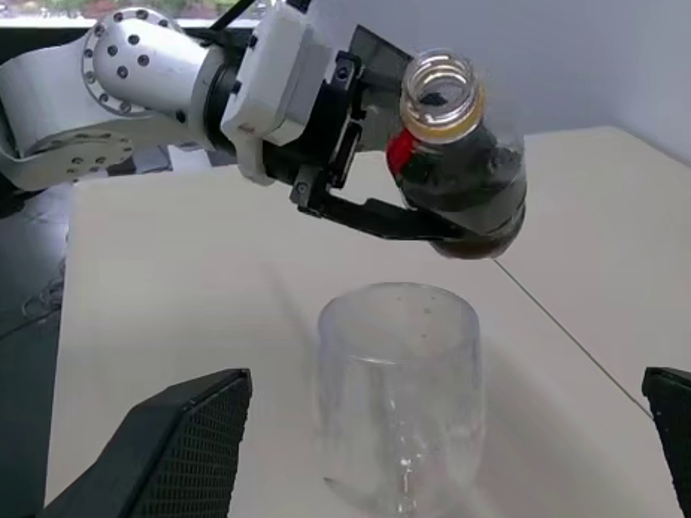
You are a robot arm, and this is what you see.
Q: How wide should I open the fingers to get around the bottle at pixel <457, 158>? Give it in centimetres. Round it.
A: About 5 centimetres.
